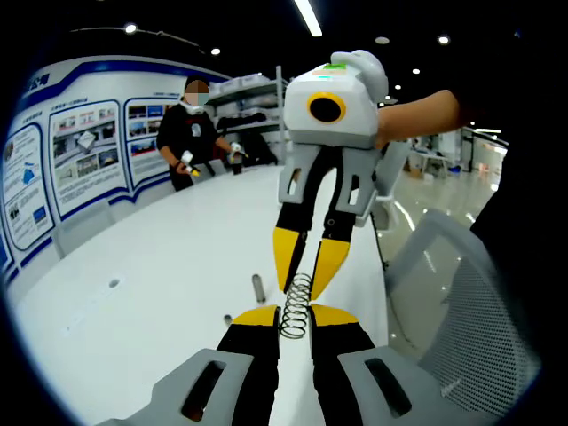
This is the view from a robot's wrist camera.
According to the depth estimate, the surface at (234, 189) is 103 cm from the camera.
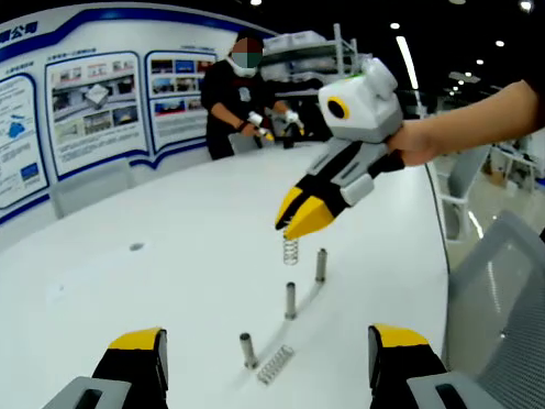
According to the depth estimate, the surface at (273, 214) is 59 cm from the camera.
